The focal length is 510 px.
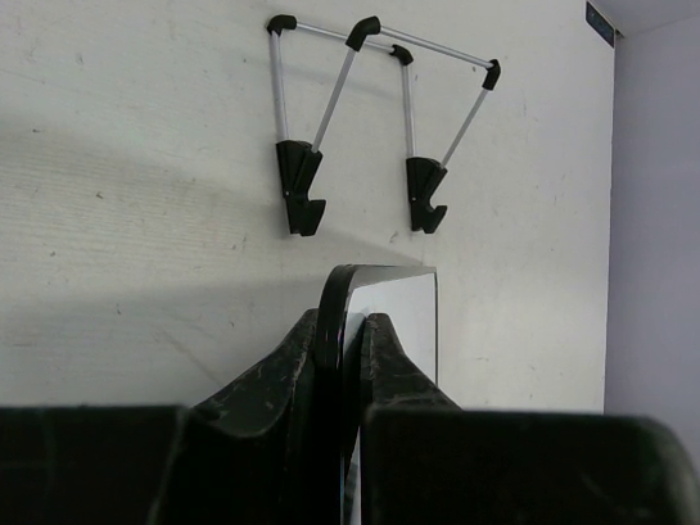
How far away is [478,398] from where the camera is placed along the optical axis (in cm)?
56.5

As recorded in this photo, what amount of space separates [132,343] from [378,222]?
23.4 cm

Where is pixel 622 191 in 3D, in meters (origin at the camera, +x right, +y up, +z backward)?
(0.465, 0.121, -0.844)

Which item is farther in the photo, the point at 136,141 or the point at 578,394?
the point at 578,394

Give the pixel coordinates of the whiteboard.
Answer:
(400, 298)

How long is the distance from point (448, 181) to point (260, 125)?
0.748 ft

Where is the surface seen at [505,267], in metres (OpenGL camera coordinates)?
(0.188, -0.006, -0.603)

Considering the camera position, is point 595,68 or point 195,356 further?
point 595,68

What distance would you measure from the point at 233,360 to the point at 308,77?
23.1cm

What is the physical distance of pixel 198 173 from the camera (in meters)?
0.350

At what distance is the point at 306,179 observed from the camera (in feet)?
1.237

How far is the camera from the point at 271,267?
38.9 cm

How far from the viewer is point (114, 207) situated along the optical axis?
0.314 meters

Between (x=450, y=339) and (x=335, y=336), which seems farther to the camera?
(x=450, y=339)

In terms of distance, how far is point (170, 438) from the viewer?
0.033m

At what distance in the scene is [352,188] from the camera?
0.443m

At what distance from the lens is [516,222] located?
619 millimetres

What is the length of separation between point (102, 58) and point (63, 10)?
0.030 m
